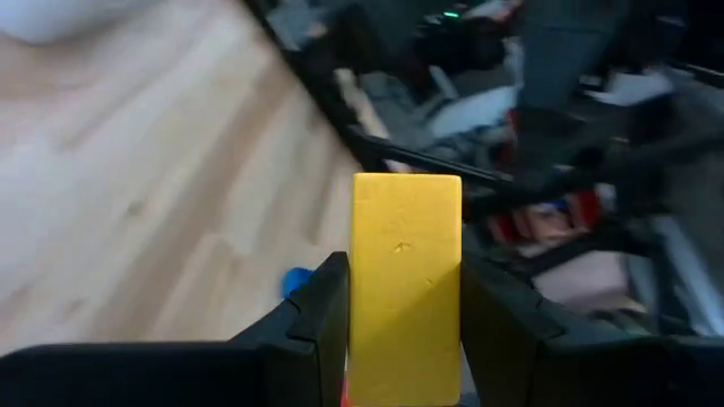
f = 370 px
1. depth check: point (422, 199) vs point (80, 296), which is farther
Tell me briefly.
Point (80, 296), by depth.
2. Is point (405, 296) located more distant from the camera compared to point (91, 105)?
No
3. Can you tell if point (479, 346) is more than 12cm away from the camera?
No
4. Is distance camera to point (26, 28) smaller than 9.3cm?
No
5. Quick one: depth of point (119, 322) in cm? Answer in a sentence.
Point (119, 322) sits about 23.2cm away.
6. Point (479, 346) is how far from point (91, 105) in cm? Answer in a sentence.
That's roughly 29.8cm.
7. Kindly provide the distance between point (405, 296) and point (422, 199). I need it in cm. Tell me briefly.
Best guess: 2.5cm.
